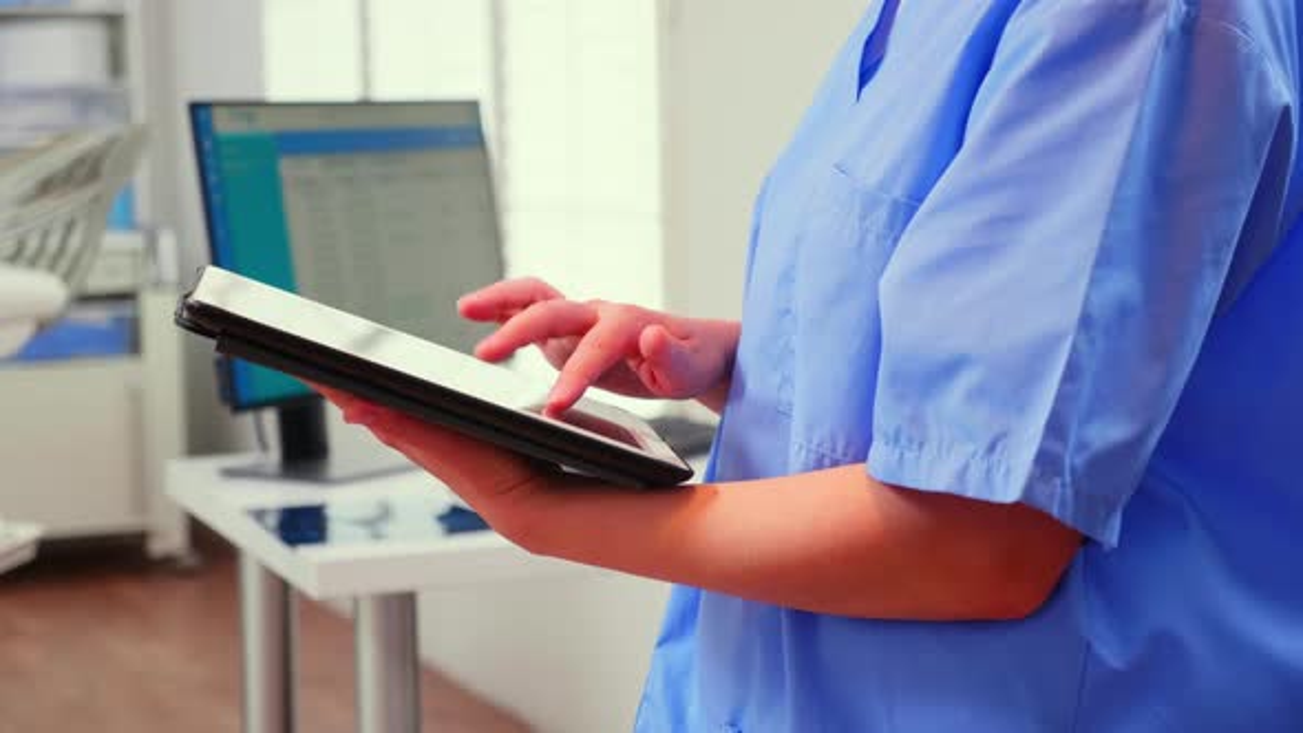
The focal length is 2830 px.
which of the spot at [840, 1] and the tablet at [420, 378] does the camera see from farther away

spot at [840, 1]

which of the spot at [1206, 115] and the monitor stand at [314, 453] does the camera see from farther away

monitor stand at [314, 453]

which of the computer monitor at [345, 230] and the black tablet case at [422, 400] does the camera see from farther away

computer monitor

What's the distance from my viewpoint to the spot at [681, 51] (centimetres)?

338.8

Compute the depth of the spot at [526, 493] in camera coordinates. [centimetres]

142.3

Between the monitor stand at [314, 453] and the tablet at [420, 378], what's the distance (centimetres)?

152.8

